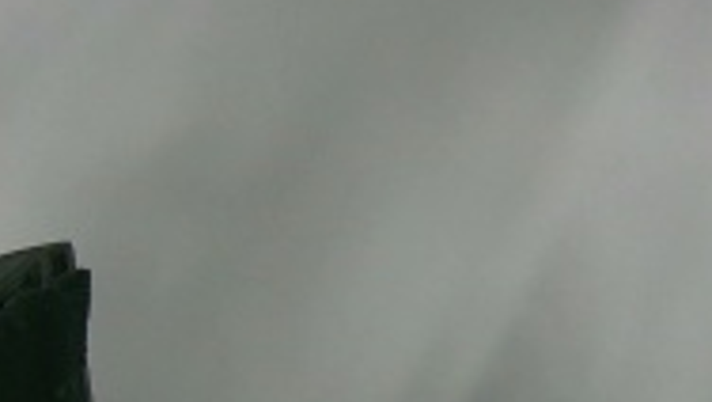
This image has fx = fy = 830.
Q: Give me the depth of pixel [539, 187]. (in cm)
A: 19.6
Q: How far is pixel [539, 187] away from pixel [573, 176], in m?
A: 0.009
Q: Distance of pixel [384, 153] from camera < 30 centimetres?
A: yes
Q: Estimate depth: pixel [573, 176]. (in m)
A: 0.197
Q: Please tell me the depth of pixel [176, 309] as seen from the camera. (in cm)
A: 18.0
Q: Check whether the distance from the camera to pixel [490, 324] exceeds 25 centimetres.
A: no
